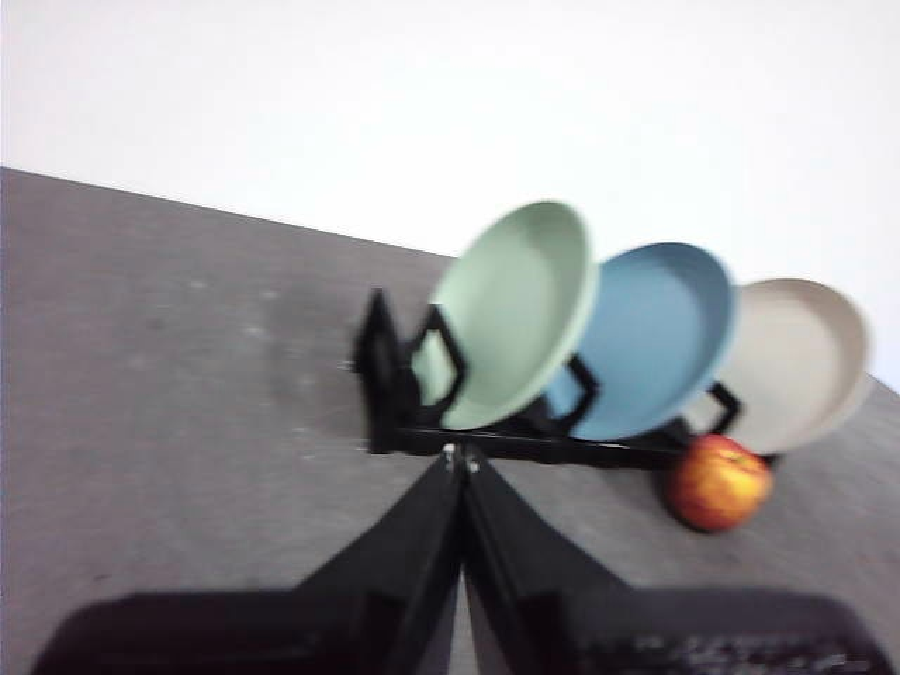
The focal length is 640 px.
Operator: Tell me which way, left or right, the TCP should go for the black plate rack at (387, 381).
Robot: left
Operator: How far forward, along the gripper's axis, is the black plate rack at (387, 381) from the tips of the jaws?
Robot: 0.315 meters
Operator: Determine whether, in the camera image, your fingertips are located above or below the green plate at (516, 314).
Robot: below
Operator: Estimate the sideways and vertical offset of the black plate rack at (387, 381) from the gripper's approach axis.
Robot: left: 0.054 meters, down: 0.119 meters
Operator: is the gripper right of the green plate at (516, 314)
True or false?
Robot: false
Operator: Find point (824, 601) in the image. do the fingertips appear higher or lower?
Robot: higher
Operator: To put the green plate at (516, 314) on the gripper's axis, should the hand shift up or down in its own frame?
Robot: down
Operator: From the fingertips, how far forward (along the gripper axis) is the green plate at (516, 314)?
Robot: 0.391 meters
